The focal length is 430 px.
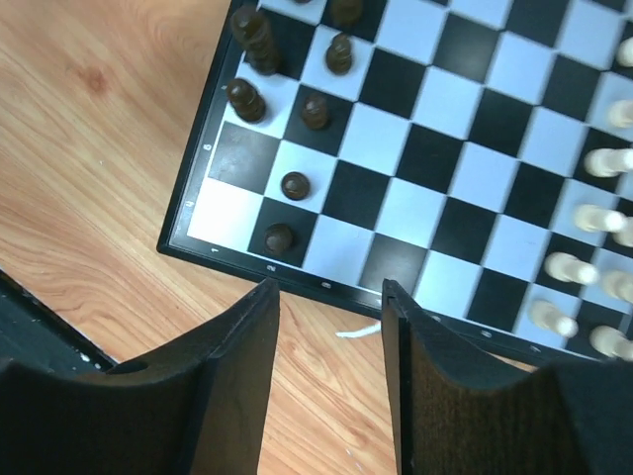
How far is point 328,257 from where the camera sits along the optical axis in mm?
235

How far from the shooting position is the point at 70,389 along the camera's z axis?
4.2 cm

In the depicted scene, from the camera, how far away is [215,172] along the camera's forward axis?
231 millimetres

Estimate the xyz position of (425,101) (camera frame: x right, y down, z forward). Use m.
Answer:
(0.060, -0.074, 0.227)

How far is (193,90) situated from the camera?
9.58 inches

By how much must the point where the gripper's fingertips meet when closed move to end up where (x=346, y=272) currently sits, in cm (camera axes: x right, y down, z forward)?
(1.2, 0.1, 8.6)

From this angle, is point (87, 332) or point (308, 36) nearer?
point (308, 36)

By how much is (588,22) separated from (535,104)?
2.14 inches

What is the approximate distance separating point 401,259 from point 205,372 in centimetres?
17.5

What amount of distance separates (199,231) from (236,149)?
1.89 inches

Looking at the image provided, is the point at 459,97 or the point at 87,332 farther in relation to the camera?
the point at 87,332

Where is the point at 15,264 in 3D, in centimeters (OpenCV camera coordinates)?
(-16.9, 1.5, 25.1)

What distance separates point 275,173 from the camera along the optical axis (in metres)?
0.231

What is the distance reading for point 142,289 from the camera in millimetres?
252

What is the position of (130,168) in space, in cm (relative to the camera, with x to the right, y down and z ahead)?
(-10.5, -3.9, 24.7)

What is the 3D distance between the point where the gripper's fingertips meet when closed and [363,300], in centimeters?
9.1

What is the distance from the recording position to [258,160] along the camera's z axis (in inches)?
9.06

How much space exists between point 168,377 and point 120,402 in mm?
19

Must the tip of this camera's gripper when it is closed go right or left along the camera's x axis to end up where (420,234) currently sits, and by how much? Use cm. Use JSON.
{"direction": "right", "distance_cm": 5.3}

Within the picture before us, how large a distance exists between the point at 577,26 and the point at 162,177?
24.7 centimetres

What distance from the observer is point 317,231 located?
233mm

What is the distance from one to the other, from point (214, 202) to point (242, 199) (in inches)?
0.60

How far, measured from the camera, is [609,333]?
23.2 centimetres

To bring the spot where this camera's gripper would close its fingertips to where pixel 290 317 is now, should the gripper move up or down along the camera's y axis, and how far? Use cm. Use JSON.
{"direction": "down", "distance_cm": 2.8}
